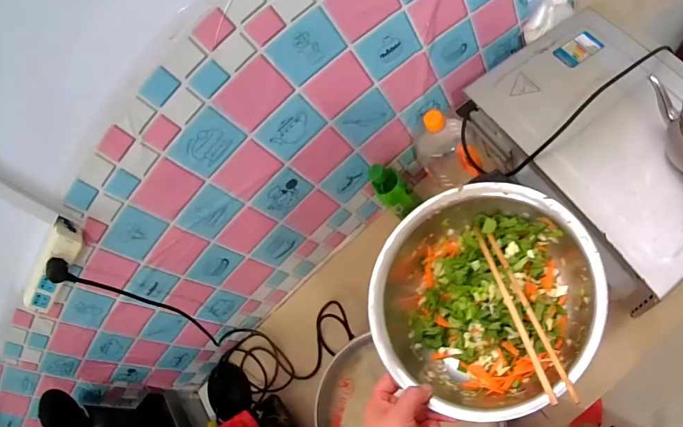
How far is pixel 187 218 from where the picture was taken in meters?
0.692

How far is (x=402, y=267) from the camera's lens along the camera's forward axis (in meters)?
0.520

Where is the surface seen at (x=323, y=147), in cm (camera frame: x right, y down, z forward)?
(-3.4, -11.4, 74.8)

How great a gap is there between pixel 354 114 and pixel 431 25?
0.640ft

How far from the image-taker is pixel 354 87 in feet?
2.211

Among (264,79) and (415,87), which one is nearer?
(264,79)

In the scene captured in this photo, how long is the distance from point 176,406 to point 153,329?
9.50 inches

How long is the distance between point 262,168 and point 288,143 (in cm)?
5.8

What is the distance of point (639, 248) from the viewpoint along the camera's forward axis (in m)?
0.449

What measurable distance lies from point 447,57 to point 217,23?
0.421m

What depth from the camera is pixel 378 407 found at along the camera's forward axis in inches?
16.14

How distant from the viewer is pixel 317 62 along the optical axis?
23.78 inches

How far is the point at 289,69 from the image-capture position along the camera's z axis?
1.940 ft

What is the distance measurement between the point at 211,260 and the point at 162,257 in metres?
0.111

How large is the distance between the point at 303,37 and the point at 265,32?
0.202 feet

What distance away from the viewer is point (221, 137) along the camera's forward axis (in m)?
0.613

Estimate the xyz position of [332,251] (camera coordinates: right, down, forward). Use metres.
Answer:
(-0.021, 0.086, 0.990)

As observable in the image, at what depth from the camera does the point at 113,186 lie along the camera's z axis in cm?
56.4

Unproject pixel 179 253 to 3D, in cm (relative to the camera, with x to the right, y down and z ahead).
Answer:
(-29.8, 6.5, 73.3)
